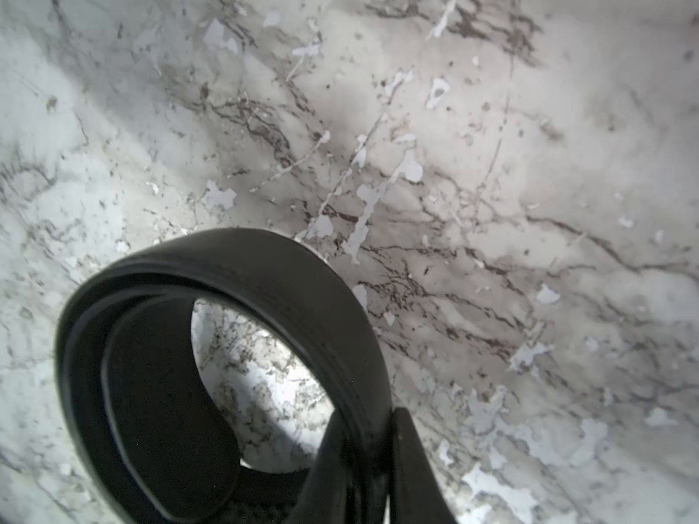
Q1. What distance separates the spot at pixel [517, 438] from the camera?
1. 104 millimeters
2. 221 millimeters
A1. 1

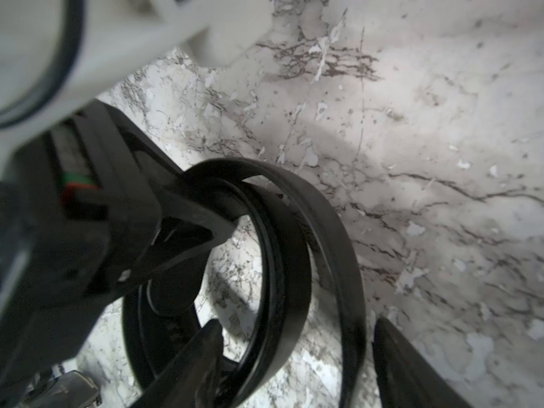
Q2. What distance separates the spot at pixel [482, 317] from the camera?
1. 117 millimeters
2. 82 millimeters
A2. 2

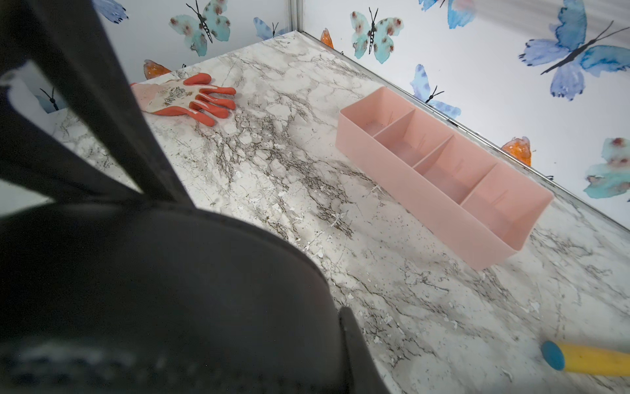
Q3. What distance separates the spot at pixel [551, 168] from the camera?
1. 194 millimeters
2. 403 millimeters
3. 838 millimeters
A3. 2

